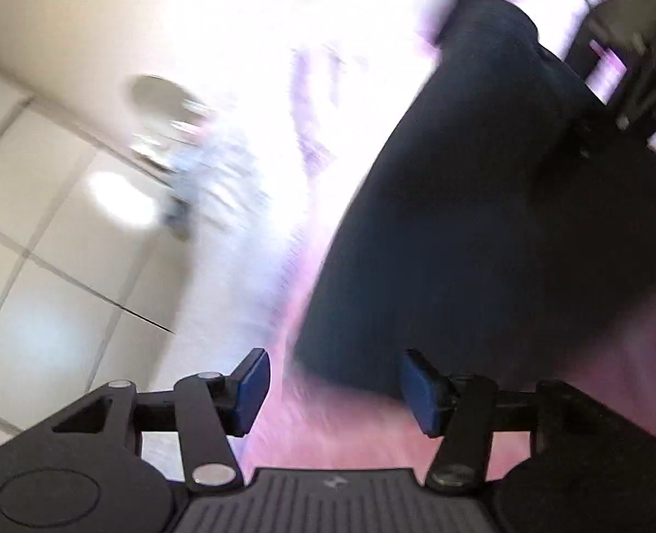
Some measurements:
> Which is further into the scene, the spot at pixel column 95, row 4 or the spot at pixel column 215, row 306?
spot at pixel column 95, row 4
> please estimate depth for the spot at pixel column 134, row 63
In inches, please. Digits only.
58.8
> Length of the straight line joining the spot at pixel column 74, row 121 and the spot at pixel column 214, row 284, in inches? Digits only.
62.0
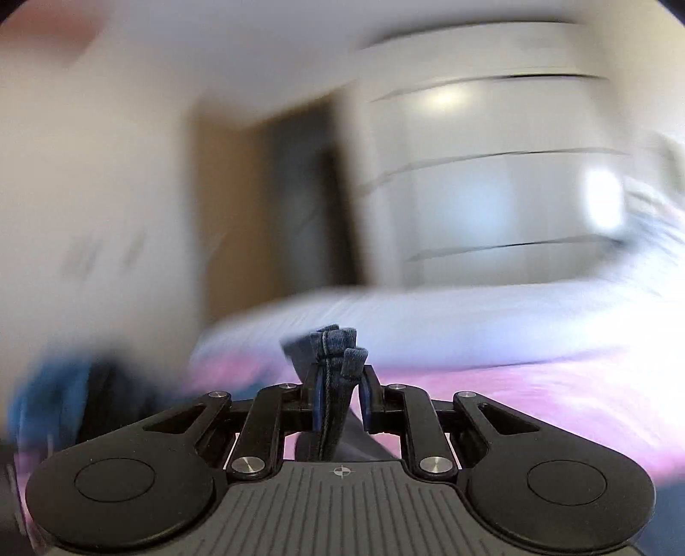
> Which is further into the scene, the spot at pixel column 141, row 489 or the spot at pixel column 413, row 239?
spot at pixel column 413, row 239
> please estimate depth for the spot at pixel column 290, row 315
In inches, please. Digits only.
33.7
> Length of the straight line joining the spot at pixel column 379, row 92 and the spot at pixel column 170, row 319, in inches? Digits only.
72.4
